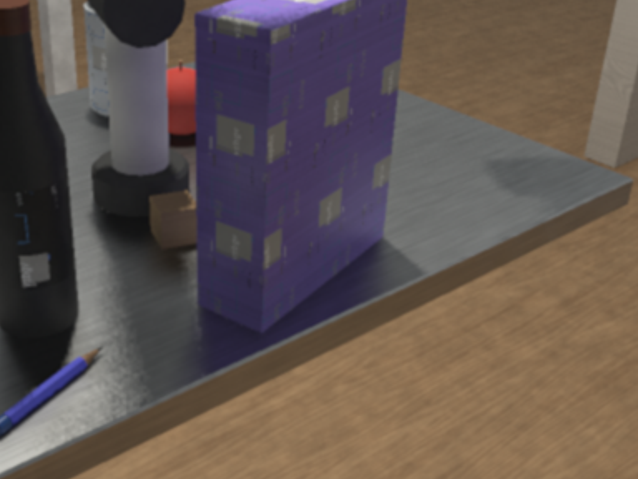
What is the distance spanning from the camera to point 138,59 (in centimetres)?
73.3

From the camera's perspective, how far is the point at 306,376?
6.436 feet

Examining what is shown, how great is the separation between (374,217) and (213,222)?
17.1 cm

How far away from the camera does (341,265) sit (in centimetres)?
73.0

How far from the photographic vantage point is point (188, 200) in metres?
0.752

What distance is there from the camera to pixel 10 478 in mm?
520

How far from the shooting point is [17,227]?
1.918 feet

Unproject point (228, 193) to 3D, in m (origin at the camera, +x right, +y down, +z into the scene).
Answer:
(-0.061, -0.031, 0.614)

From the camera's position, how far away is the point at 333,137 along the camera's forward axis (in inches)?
25.65

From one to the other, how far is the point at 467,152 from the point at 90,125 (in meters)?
0.397

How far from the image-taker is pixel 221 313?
2.184 ft

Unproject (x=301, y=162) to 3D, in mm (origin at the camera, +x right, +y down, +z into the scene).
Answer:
(-12, -53, 624)

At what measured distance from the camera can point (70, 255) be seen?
0.624 m

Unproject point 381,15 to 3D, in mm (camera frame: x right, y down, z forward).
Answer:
(44, -160, 657)
